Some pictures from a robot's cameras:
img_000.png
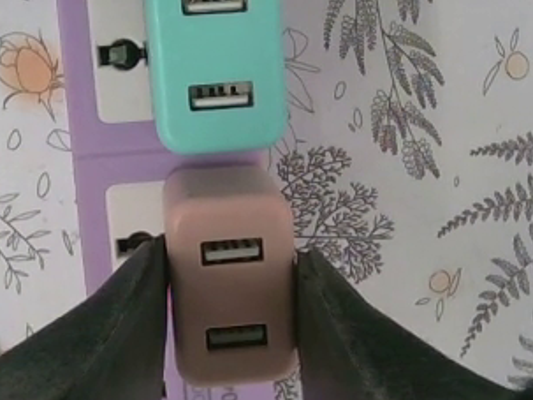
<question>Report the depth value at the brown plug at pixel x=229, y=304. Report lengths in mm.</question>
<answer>about 140 millimeters</answer>
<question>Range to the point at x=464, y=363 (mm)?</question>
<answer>about 239 millimeters</answer>
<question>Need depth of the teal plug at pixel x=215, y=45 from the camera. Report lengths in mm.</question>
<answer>about 130 millimeters</answer>
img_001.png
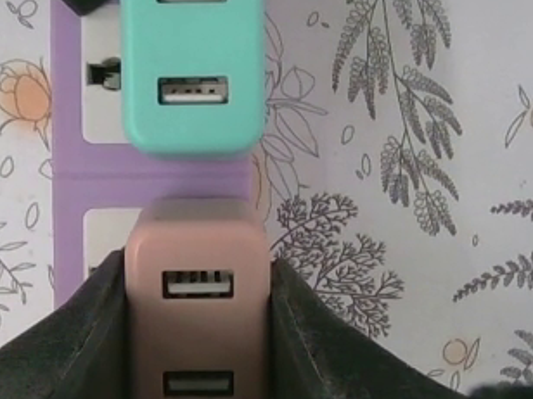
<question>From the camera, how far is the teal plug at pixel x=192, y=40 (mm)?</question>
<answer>about 119 millimeters</answer>
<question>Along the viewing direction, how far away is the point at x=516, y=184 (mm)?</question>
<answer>about 206 millimeters</answer>
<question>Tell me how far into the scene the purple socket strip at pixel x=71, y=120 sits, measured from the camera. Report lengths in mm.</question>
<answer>about 162 millimeters</answer>
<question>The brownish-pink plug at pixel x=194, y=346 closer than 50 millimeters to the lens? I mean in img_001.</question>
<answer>nope</answer>
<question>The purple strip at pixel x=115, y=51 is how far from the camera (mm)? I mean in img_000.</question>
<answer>about 170 millimeters</answer>
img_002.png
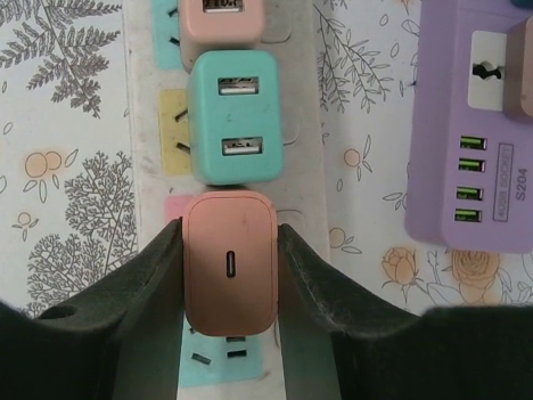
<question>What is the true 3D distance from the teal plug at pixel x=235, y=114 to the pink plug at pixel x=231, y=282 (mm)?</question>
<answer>about 49 millimeters</answer>
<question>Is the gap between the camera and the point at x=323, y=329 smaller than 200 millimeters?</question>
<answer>yep</answer>
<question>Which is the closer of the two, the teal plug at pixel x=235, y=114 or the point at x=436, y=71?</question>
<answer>the teal plug at pixel x=235, y=114</answer>
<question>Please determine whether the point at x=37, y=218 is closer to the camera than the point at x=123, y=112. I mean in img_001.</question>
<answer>nope</answer>
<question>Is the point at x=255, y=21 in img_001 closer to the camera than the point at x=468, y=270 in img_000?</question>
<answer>yep</answer>
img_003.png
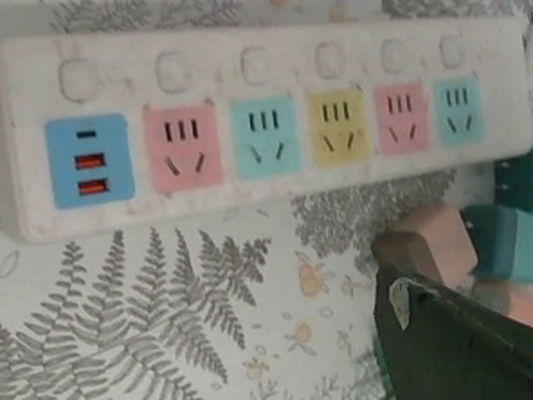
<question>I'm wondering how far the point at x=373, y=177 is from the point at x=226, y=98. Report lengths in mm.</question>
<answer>about 91 millimeters</answer>
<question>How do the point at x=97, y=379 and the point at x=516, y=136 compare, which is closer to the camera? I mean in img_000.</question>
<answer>the point at x=97, y=379</answer>
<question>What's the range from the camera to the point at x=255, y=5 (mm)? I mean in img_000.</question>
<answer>about 130 millimeters</answer>
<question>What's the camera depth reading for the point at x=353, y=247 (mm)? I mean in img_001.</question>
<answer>about 202 millimeters</answer>
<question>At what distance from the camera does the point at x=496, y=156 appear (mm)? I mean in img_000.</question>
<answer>about 226 millimeters</answer>
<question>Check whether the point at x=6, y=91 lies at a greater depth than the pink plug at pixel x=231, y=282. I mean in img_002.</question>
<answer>yep</answer>
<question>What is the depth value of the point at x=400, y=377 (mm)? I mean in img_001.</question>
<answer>about 84 millimeters</answer>
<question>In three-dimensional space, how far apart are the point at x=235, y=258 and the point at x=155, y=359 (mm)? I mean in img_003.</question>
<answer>about 61 millimeters</answer>
